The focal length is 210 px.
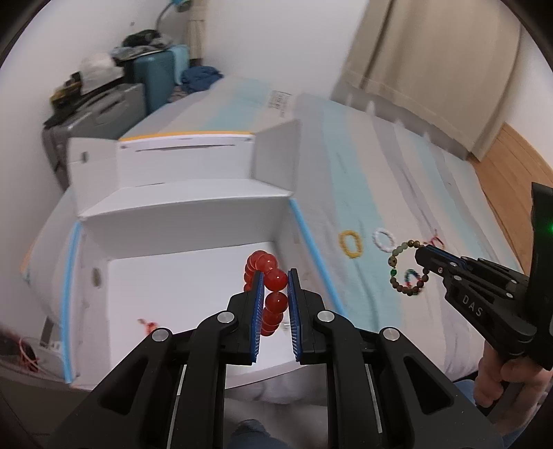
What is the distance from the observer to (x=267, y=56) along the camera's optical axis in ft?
3.023

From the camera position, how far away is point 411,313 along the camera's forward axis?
1.191 feet

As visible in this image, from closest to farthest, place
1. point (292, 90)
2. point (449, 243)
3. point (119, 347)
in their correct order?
point (119, 347) < point (449, 243) < point (292, 90)

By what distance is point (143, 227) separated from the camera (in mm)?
274

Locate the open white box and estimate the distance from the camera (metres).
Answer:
(173,221), 0.288 metres

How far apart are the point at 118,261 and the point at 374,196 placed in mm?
677

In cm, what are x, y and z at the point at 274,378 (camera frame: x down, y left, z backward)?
(23.0, 0.0, -26.5)

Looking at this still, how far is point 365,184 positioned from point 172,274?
1.954ft

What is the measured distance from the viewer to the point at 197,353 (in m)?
0.057

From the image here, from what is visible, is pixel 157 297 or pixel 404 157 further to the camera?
pixel 404 157

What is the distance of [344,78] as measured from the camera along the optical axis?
0.902 metres

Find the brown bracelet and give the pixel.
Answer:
[393, 261]

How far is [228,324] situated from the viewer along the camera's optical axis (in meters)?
0.073

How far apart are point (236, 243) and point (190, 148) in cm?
25.6

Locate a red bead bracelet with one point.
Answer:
(277, 280)

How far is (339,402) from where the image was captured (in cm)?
4.0

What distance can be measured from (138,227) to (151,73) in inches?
32.77

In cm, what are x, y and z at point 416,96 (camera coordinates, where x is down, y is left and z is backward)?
(-76.8, -82.6, -86.0)

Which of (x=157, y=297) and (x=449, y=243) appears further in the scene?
(x=449, y=243)

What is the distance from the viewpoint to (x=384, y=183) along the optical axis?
0.667 metres
